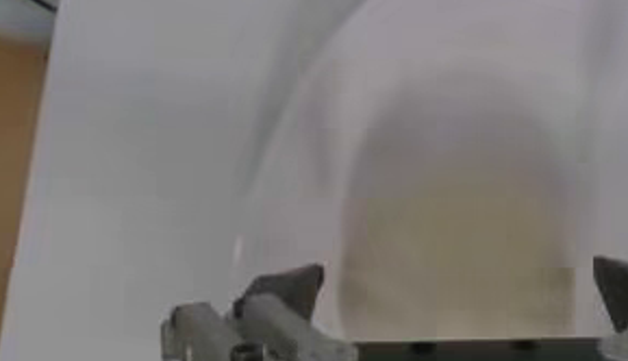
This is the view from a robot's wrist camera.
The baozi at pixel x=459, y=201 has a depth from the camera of 10 in.
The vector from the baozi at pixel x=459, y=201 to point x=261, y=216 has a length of 3 in.
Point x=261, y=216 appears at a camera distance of 10 in.
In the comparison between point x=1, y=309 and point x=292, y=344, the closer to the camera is point x=292, y=344.
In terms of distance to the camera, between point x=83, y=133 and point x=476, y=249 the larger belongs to point x=83, y=133.
